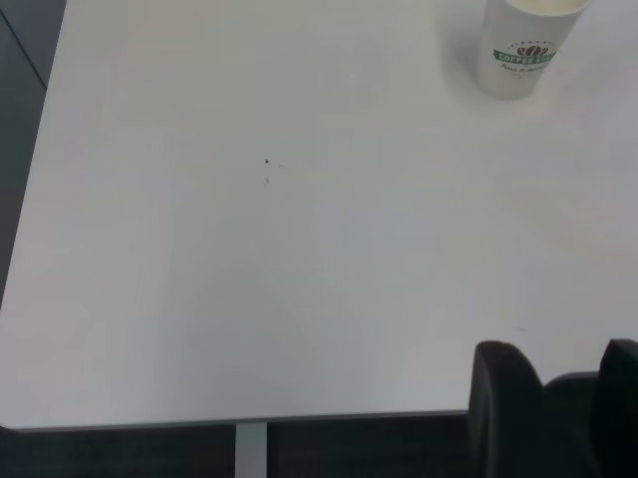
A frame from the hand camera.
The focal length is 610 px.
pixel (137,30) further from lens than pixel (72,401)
yes
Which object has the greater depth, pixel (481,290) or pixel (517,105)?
pixel (517,105)
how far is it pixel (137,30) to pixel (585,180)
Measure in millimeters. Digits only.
476
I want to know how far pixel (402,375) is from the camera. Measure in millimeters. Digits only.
484
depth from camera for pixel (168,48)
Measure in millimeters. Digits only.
639
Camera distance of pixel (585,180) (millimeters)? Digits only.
563
